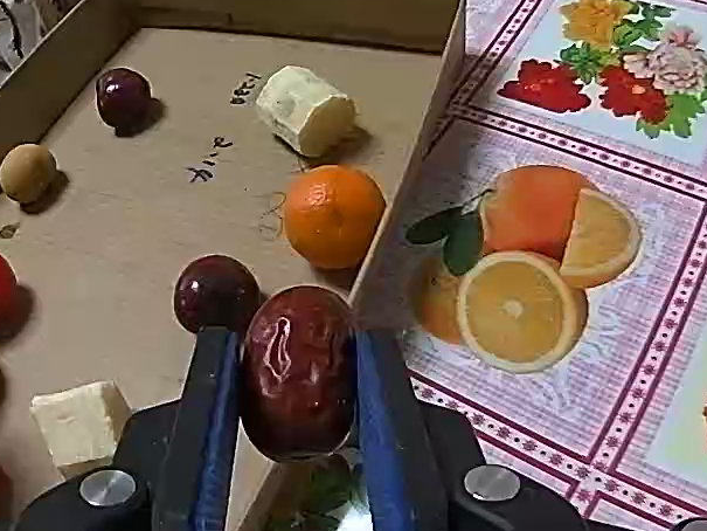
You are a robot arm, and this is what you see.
Query: What's the actual width across the orange located at x=333, y=206, in centimeters?
Result: ~3.3 cm.
Query: Could you estimate how far the orange located at x=333, y=206 is from the camera, in centimeters?
Result: ~24.4 cm.
Query: For this image, determine the depth of the box. [centimeters]
Result: ~30.7 cm.
